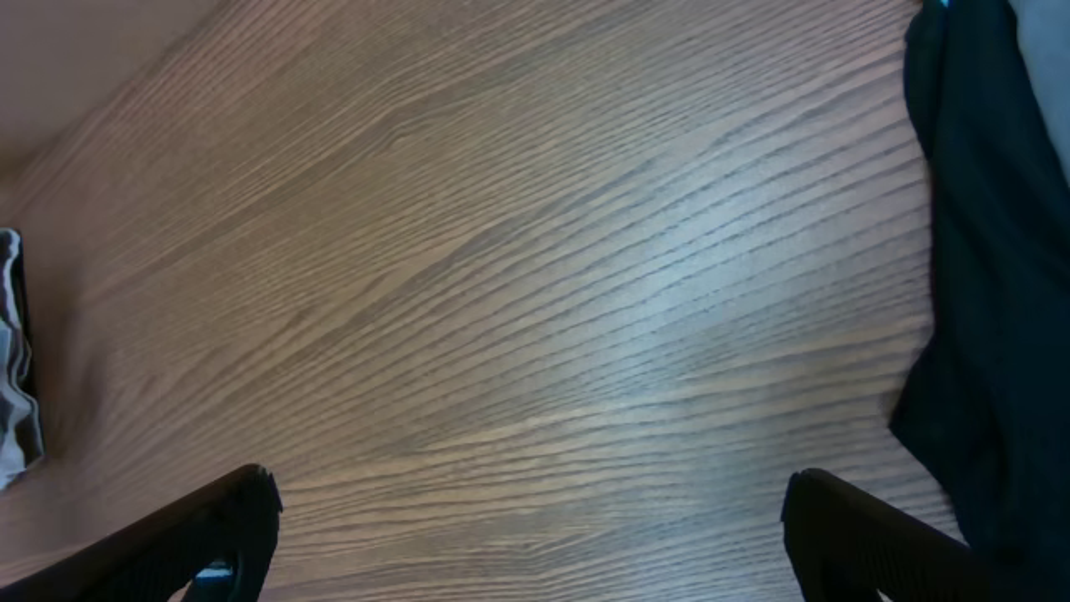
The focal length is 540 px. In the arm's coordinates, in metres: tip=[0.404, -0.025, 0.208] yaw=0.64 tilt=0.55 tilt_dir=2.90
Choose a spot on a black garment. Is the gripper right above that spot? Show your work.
Black garment: pixel (982, 412)
Going straight down, the gripper lands at: (675, 356)
Offset right in the picture ≈ 0.132 m
Offset up in the picture ≈ -0.016 m
Picture right, in the arm's axes = (cos(yaw), sin(yaw)) = (cos(0.64), sin(0.64)) = (0.802, 0.597)
Picture up, in the arm's axes = (-sin(yaw), cos(yaw)) = (-0.597, 0.802)
Move = offset right × picture right + offset up × picture up = 0.132 × (0.802, 0.597) + (-0.016) × (-0.597, 0.802) = (0.115, 0.066) m
Goal = tip + move = (0.404, -0.025) + (0.115, 0.066) = (0.519, 0.041) m
Distance to move = √(0.115² + 0.066²) = 0.133 m
Lined up (within 0.02 m)? 0.133 ≥ 0.02, so no
